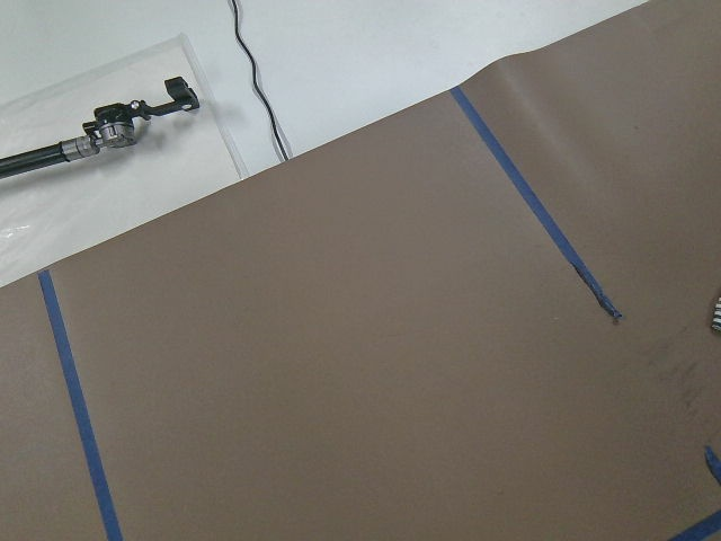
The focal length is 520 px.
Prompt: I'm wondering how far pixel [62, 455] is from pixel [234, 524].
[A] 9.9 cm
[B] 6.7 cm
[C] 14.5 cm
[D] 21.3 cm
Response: C

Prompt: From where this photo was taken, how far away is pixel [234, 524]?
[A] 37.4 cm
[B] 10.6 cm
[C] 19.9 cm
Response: A

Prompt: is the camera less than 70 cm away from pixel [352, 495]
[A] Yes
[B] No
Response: A

